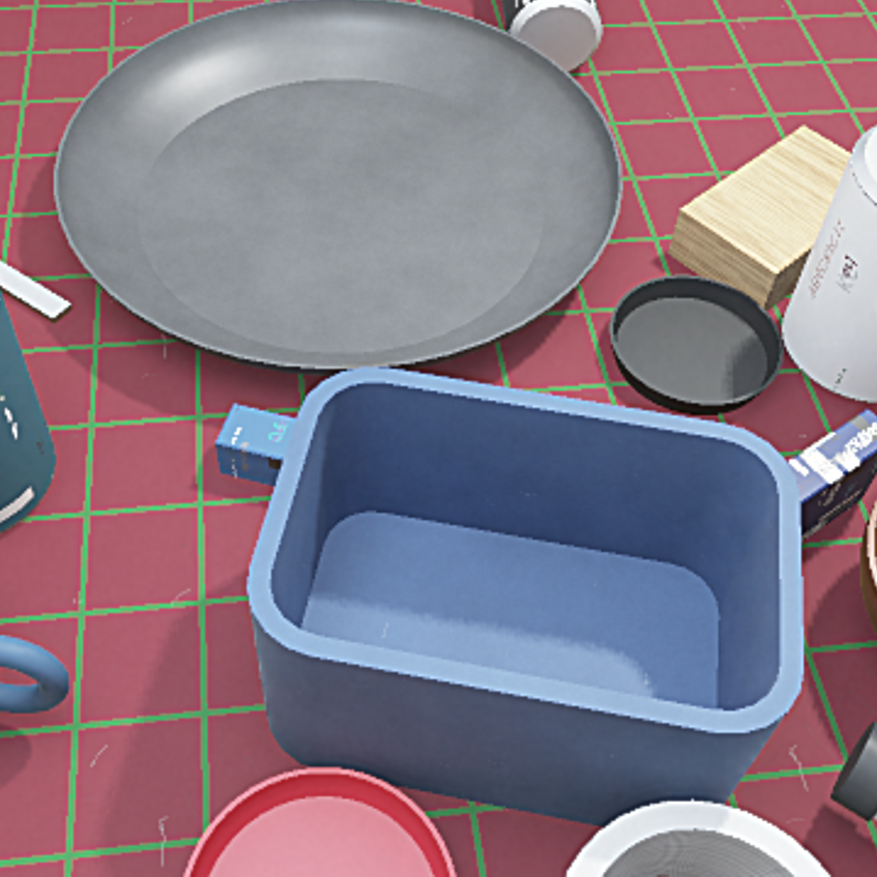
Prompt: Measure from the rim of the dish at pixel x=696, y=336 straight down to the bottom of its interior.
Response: approximately 1.1 cm

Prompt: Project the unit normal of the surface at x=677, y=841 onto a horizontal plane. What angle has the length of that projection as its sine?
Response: approximately 89°

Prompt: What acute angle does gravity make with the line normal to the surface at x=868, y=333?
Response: approximately 90°

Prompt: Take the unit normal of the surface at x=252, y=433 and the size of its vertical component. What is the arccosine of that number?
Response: approximately 0°

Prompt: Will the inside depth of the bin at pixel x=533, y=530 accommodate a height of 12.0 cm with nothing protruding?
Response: no

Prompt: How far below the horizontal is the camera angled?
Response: approximately 53°

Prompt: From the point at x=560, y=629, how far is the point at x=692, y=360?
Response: approximately 16.1 cm

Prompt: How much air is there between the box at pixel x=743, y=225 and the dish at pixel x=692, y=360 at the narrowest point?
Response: approximately 0.4 cm

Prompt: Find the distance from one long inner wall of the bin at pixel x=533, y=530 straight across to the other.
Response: approximately 10.2 cm

